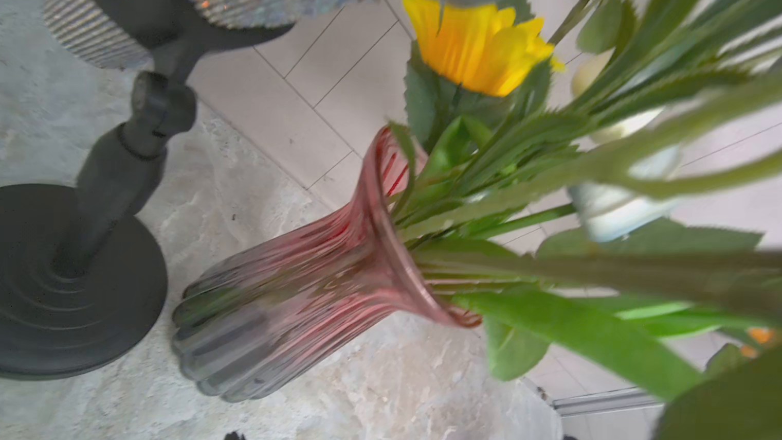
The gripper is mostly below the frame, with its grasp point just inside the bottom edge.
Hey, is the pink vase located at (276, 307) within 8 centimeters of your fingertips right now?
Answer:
No
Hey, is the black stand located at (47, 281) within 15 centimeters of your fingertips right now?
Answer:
No
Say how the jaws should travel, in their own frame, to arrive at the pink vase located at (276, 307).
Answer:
7.5 centimeters left / 3.2 centimeters down / 9.7 centimeters forward
